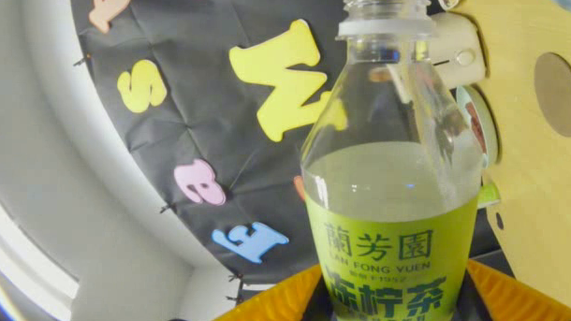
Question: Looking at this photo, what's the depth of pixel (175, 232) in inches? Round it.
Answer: Along the camera's viewing axis, pixel (175, 232) is 62 in out.

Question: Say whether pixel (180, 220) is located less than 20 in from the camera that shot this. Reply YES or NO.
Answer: NO

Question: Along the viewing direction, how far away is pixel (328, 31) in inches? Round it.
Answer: The z-distance from the camera to pixel (328, 31) is 29 in.

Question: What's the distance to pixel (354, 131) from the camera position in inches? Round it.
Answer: Pixel (354, 131) lies at roughly 3 in from the camera.

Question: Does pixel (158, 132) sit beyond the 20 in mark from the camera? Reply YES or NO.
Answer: YES

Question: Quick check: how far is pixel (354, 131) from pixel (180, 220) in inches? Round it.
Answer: The distance from pixel (354, 131) to pixel (180, 220) is 62 in.

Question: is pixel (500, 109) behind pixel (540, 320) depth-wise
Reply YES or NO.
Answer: YES

